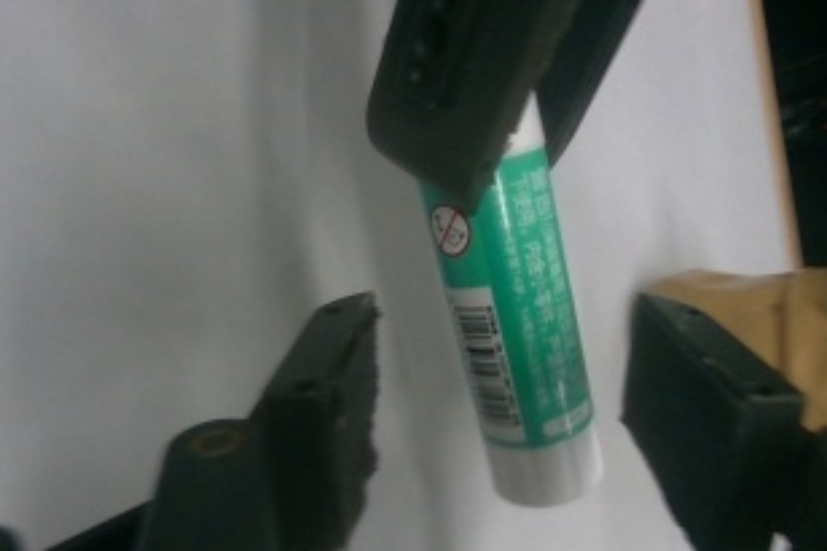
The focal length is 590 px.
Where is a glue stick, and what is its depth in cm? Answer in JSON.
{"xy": [498, 248], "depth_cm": 10.2}
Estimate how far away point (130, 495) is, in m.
0.111
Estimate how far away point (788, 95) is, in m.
1.417
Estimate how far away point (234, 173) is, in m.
0.134
